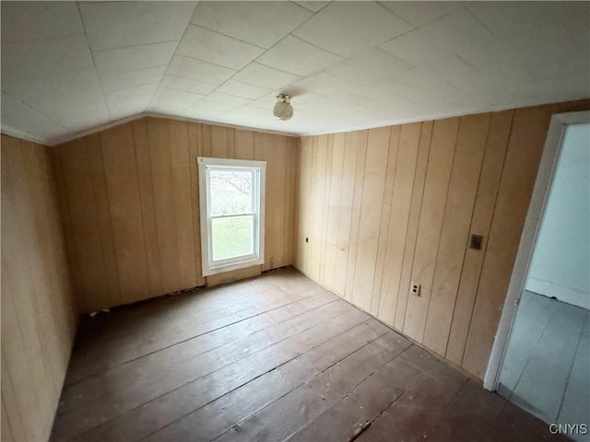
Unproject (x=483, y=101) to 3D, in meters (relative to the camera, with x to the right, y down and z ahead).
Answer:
(1.25, -0.79, 1.65)

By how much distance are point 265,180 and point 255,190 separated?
0.61ft

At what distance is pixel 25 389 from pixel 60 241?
141 cm

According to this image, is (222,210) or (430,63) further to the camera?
(222,210)

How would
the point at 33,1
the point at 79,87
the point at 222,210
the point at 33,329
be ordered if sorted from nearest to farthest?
1. the point at 33,1
2. the point at 79,87
3. the point at 33,329
4. the point at 222,210

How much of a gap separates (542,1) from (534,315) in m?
3.57

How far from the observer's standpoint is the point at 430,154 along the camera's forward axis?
2176mm

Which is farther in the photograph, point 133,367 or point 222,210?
point 222,210

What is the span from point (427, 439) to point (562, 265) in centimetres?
336

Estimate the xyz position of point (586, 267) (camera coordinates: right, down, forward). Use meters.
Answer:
(3.69, 0.59, 3.16)

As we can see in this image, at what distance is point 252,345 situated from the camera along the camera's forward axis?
2.30 metres

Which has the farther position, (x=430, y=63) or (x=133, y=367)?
(x=133, y=367)

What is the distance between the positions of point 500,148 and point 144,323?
3479mm

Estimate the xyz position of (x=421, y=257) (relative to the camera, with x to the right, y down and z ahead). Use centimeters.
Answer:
(117, 34, 231)

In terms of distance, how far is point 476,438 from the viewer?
1.58m

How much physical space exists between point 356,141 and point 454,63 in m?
1.71

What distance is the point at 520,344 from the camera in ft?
7.98

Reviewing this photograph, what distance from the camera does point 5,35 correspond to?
580 millimetres

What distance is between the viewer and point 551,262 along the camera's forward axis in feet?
11.3

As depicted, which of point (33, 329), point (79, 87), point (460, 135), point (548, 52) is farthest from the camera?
point (460, 135)

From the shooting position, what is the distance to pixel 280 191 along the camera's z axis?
3701 mm

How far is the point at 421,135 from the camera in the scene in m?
2.22

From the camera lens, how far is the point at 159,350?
2.20 meters
